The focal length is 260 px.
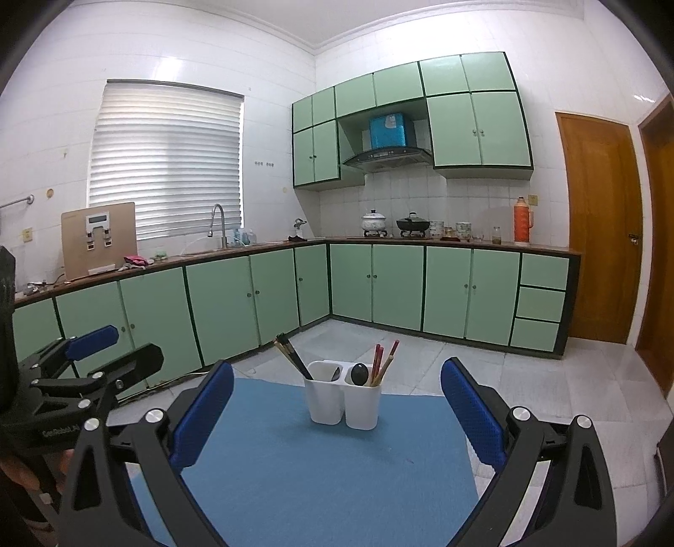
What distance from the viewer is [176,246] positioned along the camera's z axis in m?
1.77

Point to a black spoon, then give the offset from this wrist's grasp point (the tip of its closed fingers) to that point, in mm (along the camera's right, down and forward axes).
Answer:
(359, 373), offset (44, 137, 366)

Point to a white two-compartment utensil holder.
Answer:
(343, 404)

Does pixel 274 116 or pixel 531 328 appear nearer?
pixel 531 328

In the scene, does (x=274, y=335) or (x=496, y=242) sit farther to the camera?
(x=274, y=335)

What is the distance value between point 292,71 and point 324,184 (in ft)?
5.49

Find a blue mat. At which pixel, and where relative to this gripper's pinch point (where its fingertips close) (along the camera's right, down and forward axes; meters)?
(320, 463), offset (-0.030, 0.280, 0.256)

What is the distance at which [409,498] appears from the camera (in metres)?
0.29

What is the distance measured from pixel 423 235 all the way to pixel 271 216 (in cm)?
150.3

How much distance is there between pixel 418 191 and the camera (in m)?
2.31

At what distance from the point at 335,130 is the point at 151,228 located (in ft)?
6.18

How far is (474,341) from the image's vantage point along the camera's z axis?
1751 mm

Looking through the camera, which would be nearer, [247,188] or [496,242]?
[496,242]

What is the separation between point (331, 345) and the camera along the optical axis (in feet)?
6.54

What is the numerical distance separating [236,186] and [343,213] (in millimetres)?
1260

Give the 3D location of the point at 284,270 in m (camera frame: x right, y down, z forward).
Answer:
(-0.415, -0.130, 2.038)

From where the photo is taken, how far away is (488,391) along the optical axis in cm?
8.7

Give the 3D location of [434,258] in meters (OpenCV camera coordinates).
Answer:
(0.725, -0.216, 1.833)

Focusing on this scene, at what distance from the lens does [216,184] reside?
197.9cm

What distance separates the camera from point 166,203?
164.7cm
